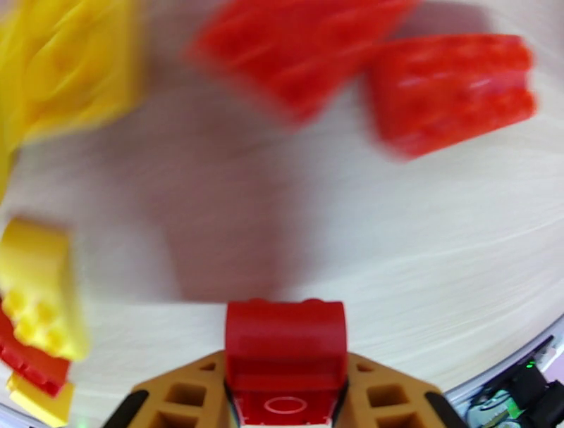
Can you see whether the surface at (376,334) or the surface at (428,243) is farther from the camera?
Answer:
the surface at (376,334)
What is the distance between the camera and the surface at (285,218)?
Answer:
approx. 94 millimeters
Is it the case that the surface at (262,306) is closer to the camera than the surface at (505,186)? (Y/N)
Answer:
Y
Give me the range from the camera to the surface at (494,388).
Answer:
approx. 264 millimeters
